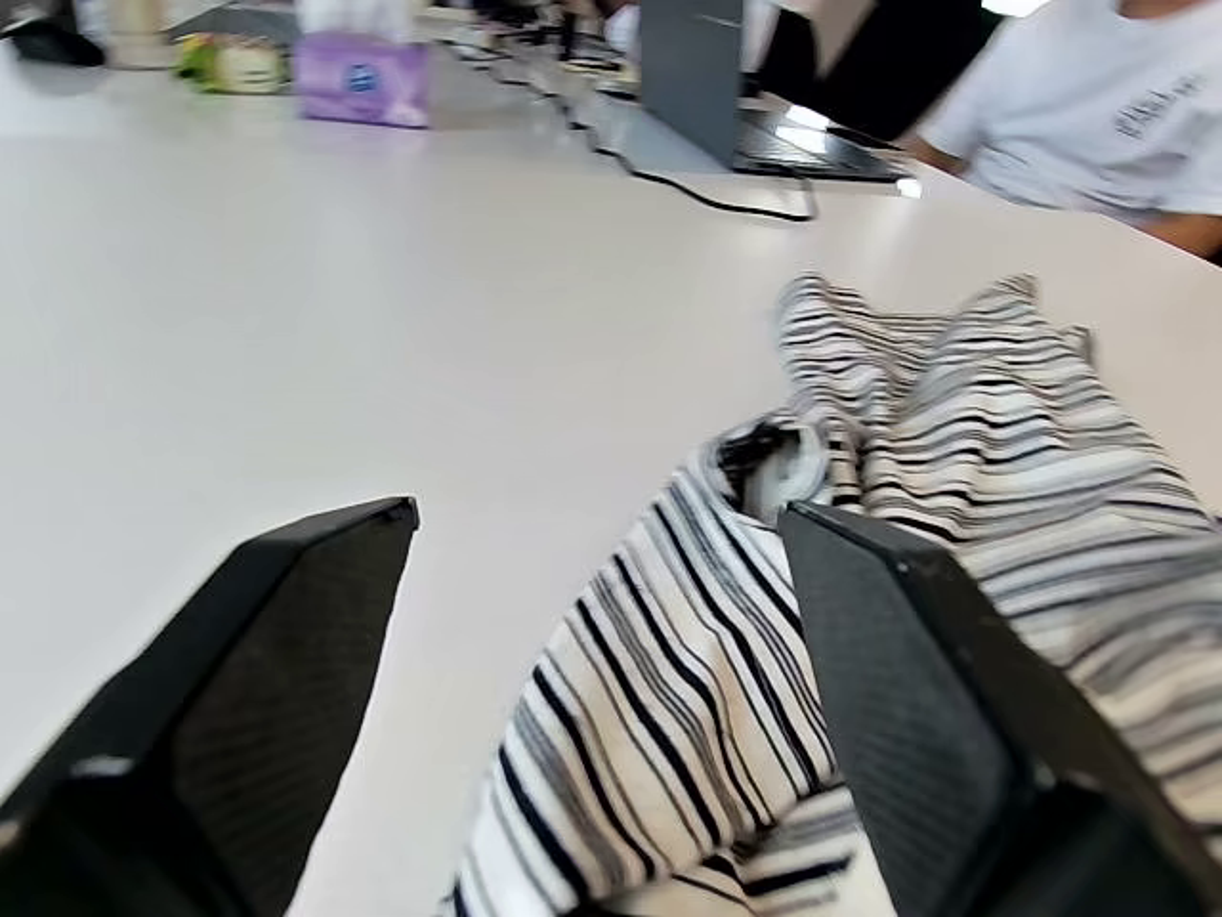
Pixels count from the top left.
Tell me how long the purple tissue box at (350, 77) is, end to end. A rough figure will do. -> About 5 in
